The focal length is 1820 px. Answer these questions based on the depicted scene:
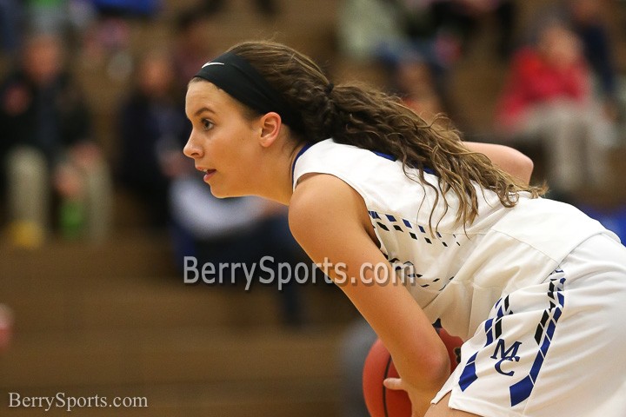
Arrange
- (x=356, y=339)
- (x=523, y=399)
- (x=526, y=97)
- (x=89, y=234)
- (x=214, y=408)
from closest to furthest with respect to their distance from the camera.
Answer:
1. (x=523, y=399)
2. (x=356, y=339)
3. (x=214, y=408)
4. (x=89, y=234)
5. (x=526, y=97)

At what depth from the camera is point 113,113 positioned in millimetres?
17953

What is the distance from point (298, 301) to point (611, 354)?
9.65 metres

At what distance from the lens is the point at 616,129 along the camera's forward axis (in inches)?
795

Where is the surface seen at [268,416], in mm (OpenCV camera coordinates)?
(-324, 1505, 13172)

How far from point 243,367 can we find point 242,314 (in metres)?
0.92

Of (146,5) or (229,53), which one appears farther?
(146,5)

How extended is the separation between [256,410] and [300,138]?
24.4 feet

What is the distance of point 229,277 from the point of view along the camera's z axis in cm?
1463

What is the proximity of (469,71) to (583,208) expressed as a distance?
5.87m

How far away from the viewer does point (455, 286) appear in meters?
5.35

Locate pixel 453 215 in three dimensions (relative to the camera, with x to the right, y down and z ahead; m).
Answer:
(0.41, 0.02, 5.33)

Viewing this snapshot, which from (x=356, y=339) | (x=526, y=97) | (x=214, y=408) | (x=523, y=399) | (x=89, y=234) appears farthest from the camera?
(x=526, y=97)

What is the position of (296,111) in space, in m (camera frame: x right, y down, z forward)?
(-0.05, -0.31, 5.82)

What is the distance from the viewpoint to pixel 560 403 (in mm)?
4965

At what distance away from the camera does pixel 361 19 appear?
2117cm

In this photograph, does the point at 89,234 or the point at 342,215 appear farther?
the point at 89,234

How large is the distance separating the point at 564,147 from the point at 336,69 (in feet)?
10.4

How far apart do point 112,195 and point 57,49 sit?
4.65 feet

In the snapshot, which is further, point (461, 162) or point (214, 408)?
point (214, 408)

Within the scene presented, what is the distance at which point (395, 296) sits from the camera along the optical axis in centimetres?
510

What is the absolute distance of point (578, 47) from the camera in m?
20.6

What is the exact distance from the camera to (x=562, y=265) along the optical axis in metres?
5.09
